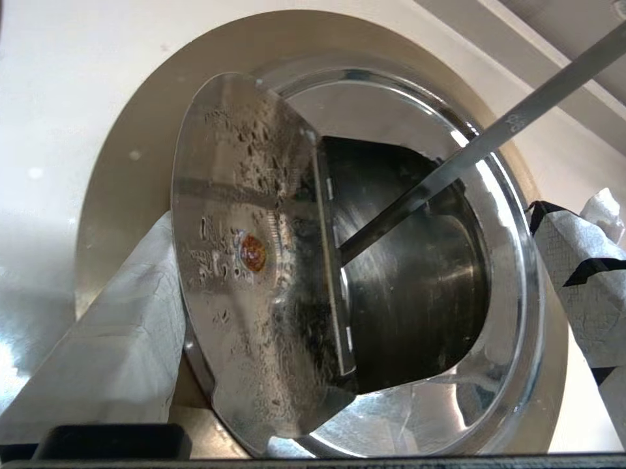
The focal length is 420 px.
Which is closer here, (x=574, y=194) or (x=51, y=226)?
(x=51, y=226)

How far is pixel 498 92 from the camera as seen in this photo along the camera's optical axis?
310 mm

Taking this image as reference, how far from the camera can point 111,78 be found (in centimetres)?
18.0

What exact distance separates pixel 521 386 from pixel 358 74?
211mm

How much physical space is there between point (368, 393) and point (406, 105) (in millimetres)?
167

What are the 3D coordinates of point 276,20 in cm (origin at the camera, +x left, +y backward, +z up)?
(1.8, -21.9, 11.1)

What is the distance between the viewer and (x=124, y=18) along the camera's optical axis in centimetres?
18.9

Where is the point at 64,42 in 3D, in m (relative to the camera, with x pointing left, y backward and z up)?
(0.100, -0.175, 0.077)

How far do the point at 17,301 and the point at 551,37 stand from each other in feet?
1.243

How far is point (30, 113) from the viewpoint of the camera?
0.164 metres

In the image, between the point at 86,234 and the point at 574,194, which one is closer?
the point at 86,234

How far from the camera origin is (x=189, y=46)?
0.641 ft

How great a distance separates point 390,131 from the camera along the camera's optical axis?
242mm

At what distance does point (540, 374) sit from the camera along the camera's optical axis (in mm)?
263

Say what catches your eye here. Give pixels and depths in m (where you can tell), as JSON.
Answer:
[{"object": "countertop well", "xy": [415, 286], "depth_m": 0.225}, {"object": "ladle handle", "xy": [527, 111]}]

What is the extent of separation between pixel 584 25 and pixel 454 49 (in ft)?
0.359

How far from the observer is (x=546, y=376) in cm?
26.7

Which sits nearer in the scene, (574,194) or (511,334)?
(511,334)
